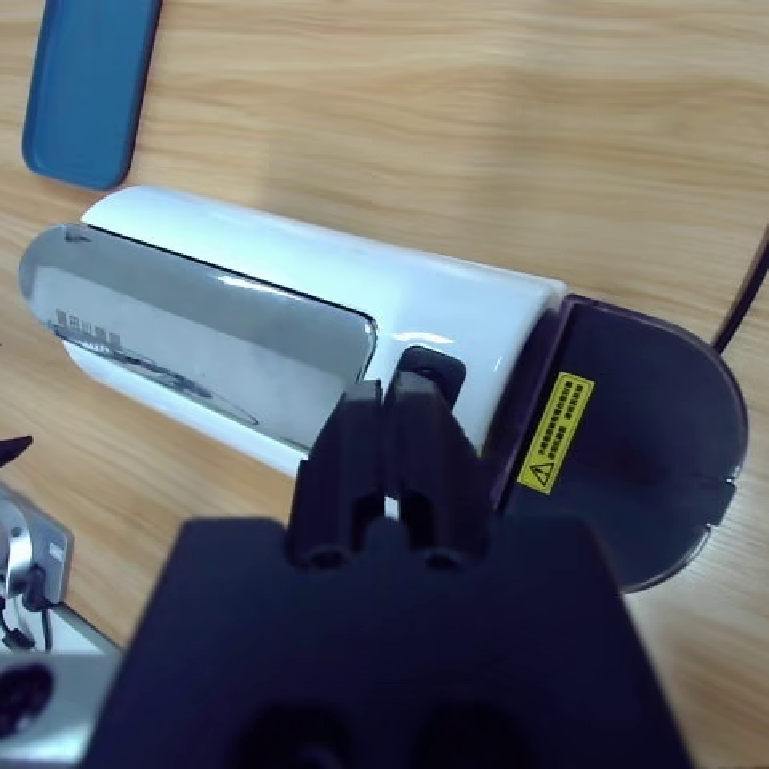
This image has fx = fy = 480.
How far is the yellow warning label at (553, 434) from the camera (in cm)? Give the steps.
Actual span ~ 4.4 cm
Endpoints: (532, 487), (577, 377)
Span in the image = sqrt((577 - 532)**2 + (487 - 377)**2) = 119 px
Depth = focal length * actual span / span in the image = 480 * 4.4 / 119 = 17.7 cm
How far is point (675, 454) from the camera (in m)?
0.16
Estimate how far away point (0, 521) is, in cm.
56.8
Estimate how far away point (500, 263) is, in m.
0.34
